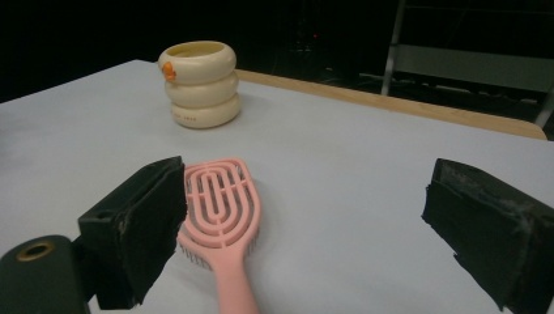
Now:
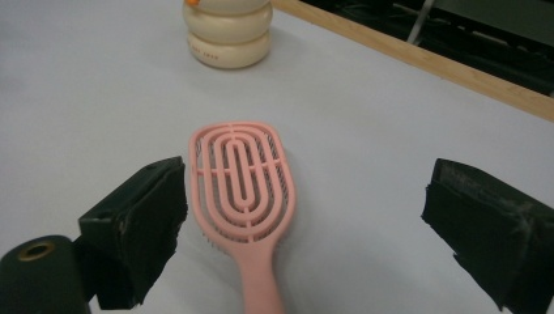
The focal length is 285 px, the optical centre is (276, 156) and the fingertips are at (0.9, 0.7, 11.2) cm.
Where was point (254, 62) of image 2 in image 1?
[228, 120]
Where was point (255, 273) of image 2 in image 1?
[228, 272]
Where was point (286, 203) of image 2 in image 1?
[253, 212]
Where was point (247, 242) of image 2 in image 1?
[220, 248]
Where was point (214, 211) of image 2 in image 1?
[191, 226]
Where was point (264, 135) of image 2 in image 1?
[234, 166]
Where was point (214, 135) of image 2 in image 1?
[191, 171]
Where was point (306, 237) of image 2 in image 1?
[278, 245]
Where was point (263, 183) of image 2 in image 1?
[232, 200]
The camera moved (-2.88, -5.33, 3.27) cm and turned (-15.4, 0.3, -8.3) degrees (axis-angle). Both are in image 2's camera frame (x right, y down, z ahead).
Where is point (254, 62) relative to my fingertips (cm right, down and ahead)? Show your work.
Same point in image 1: (228, 120)
Lens distortion: small
With the camera's turn undone = (228, 120) rotated by (15.4, -0.3, 8.3) degrees = (235, 30)
Disparity in y = 30 - 62 = -32 px
Pixels from centre = 30 - 156 = -126 px
Depth = (focal length · move down - pixels from centre · move ahead) / disparity = (285 · (-5.33) - (-126) · 3.27) / (-32) = (-1519.05 - (-412.02)) / (-32) = -1107.03 / (-32) = 34.6 cm
Right of the camera = (x - centre x) · depth / focal length = (254 - 276) · 34.6 / 285 = -2.7 cm
Down from the camera = (y - centre y) · depth / focal length = (62 - 156) · 34.6 / 285 = -11.4 cm
Offset = (right, down, depth) - fingertips = (-2.7, -11.4, 34.6) - (0.9, 0.7, 11.2) = (-3.6, -12.1, 23.4) cm
Between the fingers? no
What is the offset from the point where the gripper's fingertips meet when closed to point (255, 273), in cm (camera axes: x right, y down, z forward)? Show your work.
Same point in image 1: (228, 272)
Lens distortion: small
With the camera's turn undone = (228, 272) rotated by (15.4, -0.3, 8.3) degrees = (220, 183)
Disparity in y = 183 - 273 = -90 px
Pixels from centre = 183 - 156 = 27 px
Depth = (focal length · move down - pixels from centre · move ahead) / disparity = (285 · (-5.33) - 27 · 3.27) / (-90) = (-1519.05 - 88.29) / (-90) = -1607.34 / (-90) = 17.9 cm
Right of the camera = (x - centre x) · depth / focal length = (255 - 276) · 17.9 / 285 = -1.3 cm
Down from the camera = (y - centre y) · depth / focal length = (273 - 156) · 17.9 / 285 = 7.3 cm
Offset = (right, down, depth) - fingertips = (-1.3, 7.3, 17.9) - (0.9, 0.7, 11.2) = (-2.2, 6.6, 6.7) cm
Between the fingers? no
